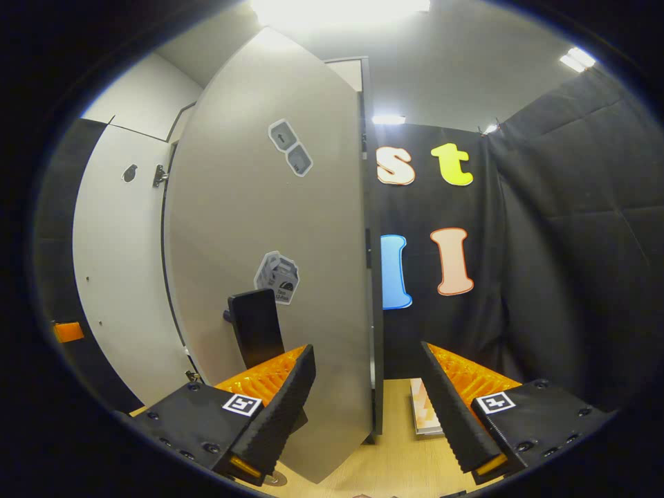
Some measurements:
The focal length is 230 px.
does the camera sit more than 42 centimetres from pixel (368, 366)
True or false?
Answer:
False.
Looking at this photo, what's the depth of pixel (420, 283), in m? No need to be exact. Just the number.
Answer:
0.79
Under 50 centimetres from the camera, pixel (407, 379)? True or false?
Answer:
False.
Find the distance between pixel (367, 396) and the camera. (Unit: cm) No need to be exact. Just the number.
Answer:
30
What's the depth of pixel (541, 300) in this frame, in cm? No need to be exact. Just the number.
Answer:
50
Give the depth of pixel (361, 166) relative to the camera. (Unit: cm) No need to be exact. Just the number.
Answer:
29
